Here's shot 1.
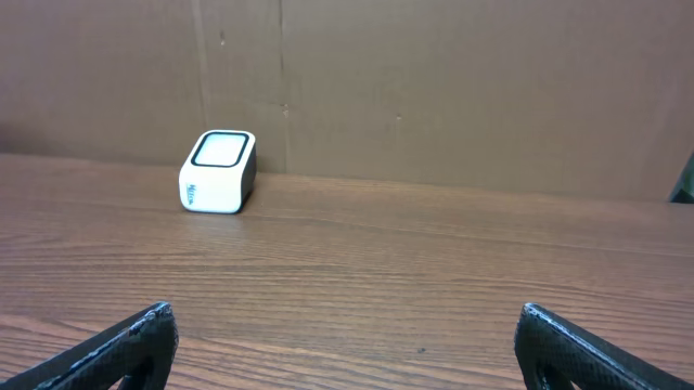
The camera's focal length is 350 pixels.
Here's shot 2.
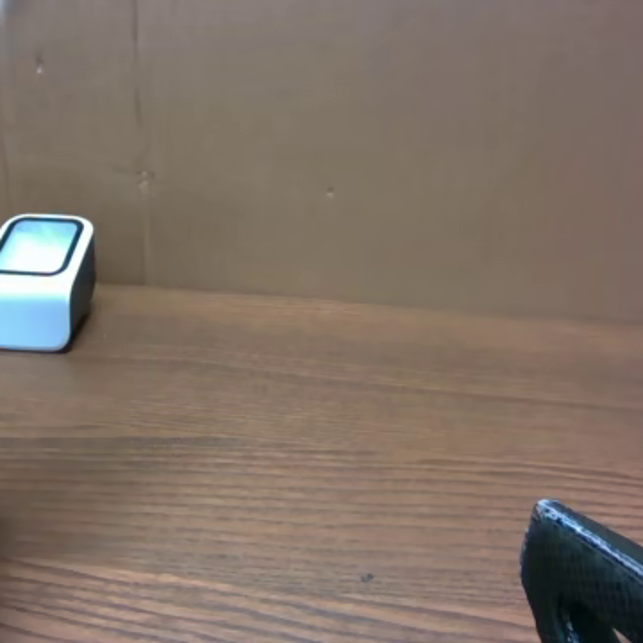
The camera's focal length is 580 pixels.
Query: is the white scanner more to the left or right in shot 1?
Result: Left
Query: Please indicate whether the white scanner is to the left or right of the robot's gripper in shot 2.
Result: Left
